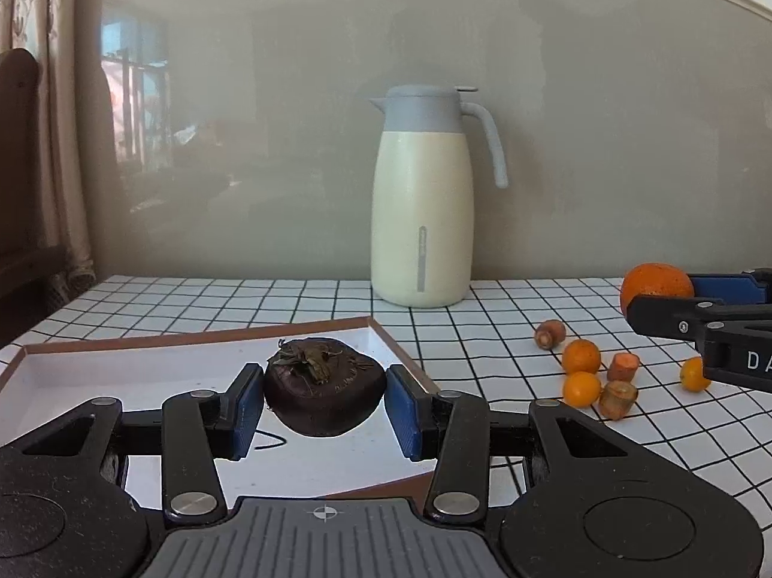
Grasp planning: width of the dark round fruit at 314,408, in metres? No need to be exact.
Roughly 0.04m
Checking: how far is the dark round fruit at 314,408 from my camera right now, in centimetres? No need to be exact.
Roughly 13cm
